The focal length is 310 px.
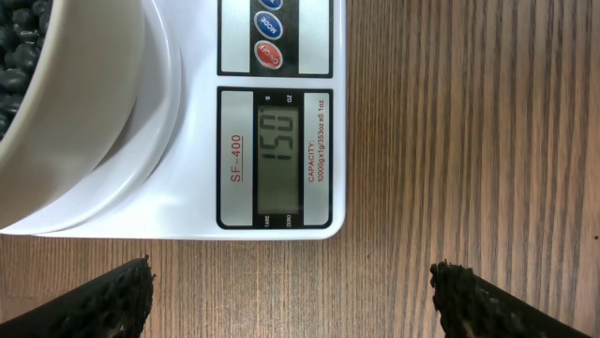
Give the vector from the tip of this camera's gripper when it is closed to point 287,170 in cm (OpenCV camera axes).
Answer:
(-0.6, -3.3, 5.2)

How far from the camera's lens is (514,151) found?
16.3 centimetres

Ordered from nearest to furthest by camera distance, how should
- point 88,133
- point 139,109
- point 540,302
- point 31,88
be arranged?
point 31,88
point 88,133
point 139,109
point 540,302

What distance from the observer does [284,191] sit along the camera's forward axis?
148 millimetres

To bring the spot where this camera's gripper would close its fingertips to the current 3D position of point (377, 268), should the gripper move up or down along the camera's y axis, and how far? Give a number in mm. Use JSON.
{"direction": "down", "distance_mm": 20}

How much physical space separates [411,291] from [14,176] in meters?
0.171

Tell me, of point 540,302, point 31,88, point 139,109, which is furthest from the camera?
point 540,302

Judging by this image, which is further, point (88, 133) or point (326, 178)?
point (326, 178)

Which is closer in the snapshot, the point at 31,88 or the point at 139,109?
the point at 31,88

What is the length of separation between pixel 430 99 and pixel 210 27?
0.390 feet

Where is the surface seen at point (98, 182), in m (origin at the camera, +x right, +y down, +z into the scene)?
(-0.091, 0.006, 0.135)

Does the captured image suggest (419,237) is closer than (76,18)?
No

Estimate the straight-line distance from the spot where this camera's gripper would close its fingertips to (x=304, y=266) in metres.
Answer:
0.074

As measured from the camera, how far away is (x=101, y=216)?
0.479 feet

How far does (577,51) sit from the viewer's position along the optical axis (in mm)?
162

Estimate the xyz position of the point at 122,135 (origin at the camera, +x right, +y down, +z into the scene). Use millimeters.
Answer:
(-78, -15, 132)

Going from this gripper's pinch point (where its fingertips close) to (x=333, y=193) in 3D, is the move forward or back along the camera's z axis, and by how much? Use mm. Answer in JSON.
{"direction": "forward", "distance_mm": 55}

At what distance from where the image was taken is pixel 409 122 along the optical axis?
0.164 m

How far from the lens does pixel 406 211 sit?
0.541 feet

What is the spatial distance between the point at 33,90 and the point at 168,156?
0.262ft

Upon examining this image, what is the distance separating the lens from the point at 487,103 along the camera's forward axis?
0.163m

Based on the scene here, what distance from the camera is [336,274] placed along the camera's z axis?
6.55 inches

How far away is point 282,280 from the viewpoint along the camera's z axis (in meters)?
0.167

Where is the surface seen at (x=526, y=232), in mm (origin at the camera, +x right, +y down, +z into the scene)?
(122, 34, 163)

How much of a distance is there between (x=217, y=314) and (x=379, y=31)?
17.9cm

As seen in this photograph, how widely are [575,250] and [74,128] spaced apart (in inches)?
9.08

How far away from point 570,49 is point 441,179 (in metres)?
0.098
